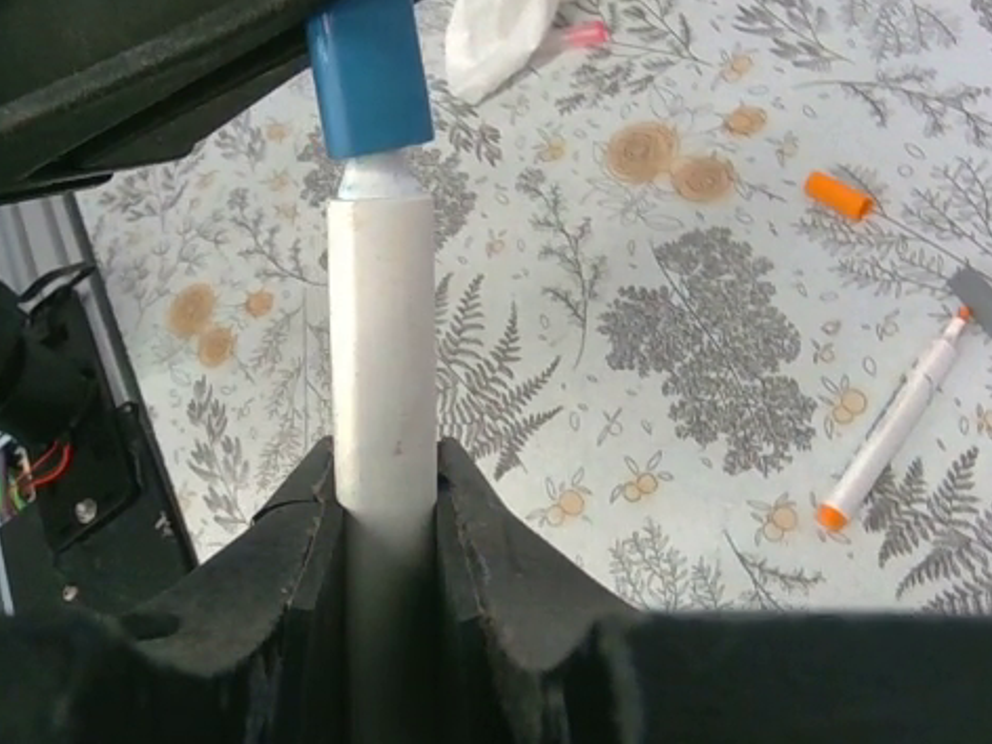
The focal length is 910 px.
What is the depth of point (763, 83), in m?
0.480
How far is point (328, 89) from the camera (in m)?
0.099
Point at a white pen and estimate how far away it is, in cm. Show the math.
Location: (911, 400)
Edge pixels: (828, 526), (970, 312)
Apparent size = sqrt((970 - 828)**2 + (526 - 312)**2) = 257 px
Real size ~ 11.0 cm
Distance = focal length * real size / apparent size = 910 * 11.0 / 257 = 38.9 cm
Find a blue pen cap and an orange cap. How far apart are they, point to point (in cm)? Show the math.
Blue pen cap: pixel (373, 95), depth ~ 9.9 cm
Orange cap: pixel (824, 186), depth ~ 43.1 cm
Gap across the image ~ 21.2 cm
Depth gap = 43.1 - 9.9 = 33.2 cm
Straight-line distance = sqrt(gap across the image**2 + depth gap**2) = sqrt(21.2**2 + 33.2**2) = 39.4 cm
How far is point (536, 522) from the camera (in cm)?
43.7
